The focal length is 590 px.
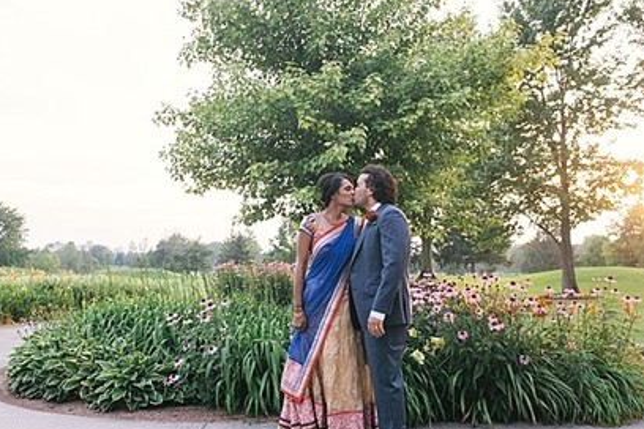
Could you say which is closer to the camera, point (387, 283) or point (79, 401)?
point (387, 283)

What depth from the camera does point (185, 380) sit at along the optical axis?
17.0 feet

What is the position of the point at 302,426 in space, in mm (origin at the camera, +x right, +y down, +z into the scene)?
(-128, 1392, 4012)

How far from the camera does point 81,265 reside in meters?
14.9

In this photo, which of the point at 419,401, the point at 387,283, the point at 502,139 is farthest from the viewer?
the point at 502,139

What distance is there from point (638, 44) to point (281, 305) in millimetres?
15540

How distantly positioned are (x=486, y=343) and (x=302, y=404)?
5.60 feet

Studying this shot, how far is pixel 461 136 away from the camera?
1168 cm

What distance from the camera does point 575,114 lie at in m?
20.3

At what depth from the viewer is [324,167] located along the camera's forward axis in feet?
33.4

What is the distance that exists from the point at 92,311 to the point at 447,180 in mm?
8411

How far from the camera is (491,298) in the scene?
213 inches

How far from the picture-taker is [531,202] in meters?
20.2

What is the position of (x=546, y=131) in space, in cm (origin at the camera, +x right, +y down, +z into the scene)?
(780, -288, 2026)

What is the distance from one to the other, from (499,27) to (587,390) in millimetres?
9095

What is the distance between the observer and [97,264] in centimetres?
1258

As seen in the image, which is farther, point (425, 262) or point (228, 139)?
point (425, 262)

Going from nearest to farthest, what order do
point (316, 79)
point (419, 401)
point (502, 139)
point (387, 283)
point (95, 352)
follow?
1. point (387, 283)
2. point (419, 401)
3. point (95, 352)
4. point (316, 79)
5. point (502, 139)

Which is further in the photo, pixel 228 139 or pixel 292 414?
pixel 228 139

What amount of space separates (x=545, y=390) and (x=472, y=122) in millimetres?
7893

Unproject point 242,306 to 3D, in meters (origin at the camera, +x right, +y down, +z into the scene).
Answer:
(-0.81, 0.94, 6.18)

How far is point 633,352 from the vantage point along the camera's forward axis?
5525 millimetres

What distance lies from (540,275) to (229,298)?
80.5ft
